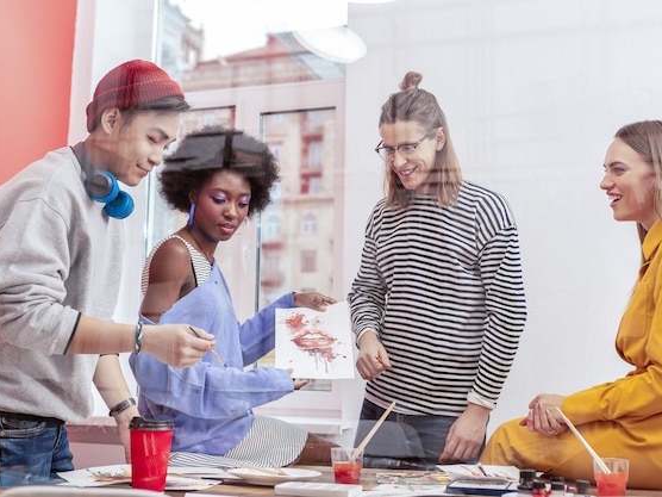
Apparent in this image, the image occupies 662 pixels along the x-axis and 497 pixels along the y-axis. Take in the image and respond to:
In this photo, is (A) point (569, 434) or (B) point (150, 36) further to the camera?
(B) point (150, 36)

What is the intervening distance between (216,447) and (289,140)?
2.95ft

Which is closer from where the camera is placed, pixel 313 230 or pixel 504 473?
pixel 504 473

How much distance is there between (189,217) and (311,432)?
0.70 metres

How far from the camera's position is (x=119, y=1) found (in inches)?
100

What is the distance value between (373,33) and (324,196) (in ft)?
1.58

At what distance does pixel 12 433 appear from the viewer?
6.28 ft

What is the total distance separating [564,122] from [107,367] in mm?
1379

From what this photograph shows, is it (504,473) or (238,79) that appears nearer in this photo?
(504,473)

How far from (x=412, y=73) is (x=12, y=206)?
112cm

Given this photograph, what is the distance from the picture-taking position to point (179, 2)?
251cm

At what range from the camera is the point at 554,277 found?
6.55 feet

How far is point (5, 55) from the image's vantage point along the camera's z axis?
2.46 meters

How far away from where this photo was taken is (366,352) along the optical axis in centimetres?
214

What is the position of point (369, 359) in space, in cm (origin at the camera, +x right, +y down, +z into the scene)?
(11, 30, 214)

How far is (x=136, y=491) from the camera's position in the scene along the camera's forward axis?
1.25 m

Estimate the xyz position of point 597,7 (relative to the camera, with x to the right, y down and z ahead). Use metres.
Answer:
(0.69, -0.63, 2.05)

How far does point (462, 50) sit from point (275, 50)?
0.58 m

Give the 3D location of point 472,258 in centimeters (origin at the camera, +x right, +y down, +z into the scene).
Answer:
(37, 3, 207)

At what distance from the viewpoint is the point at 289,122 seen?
232cm

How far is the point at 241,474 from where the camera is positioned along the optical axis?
1932 mm
